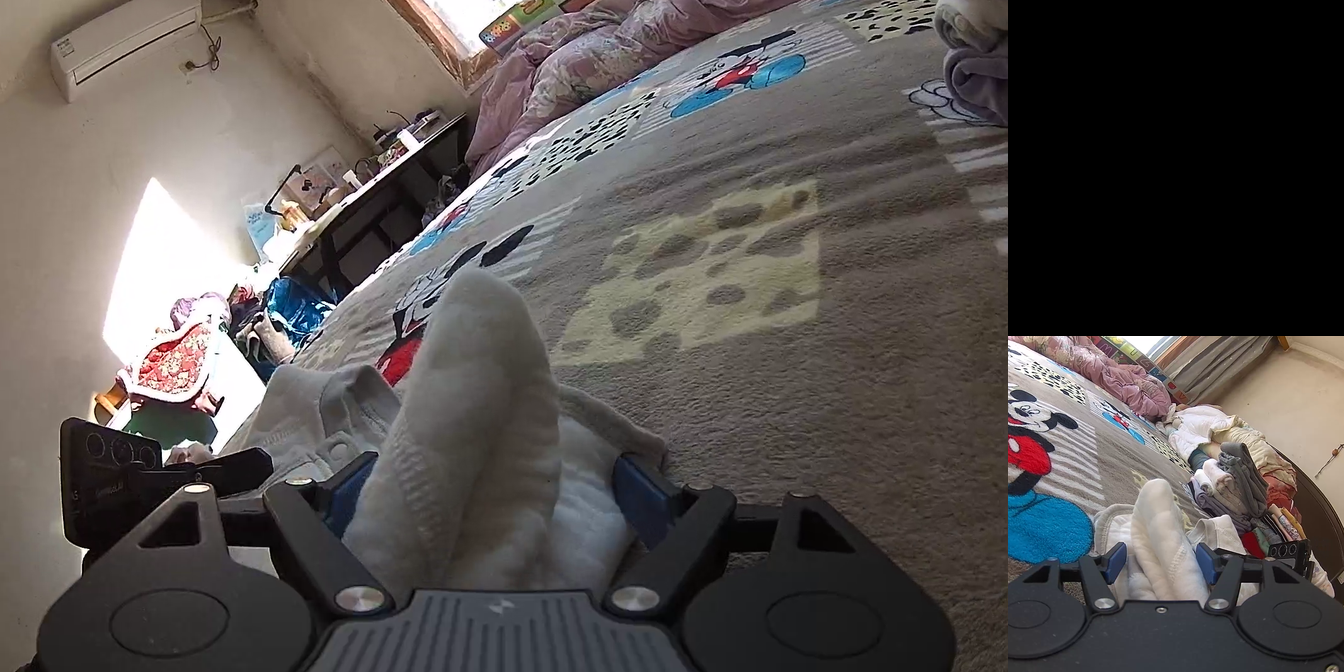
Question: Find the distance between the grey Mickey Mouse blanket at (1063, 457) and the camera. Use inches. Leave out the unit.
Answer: 8.5

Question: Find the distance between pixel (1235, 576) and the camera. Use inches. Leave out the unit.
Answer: 3.1

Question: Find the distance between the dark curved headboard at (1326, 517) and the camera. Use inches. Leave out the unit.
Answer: 37.5

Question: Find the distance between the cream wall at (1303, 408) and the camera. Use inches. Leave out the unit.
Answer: 50.3

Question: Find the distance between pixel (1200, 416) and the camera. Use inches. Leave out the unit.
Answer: 44.4

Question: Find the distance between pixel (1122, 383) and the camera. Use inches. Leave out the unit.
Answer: 44.6

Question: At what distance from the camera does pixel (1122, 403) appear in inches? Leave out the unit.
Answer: 41.8

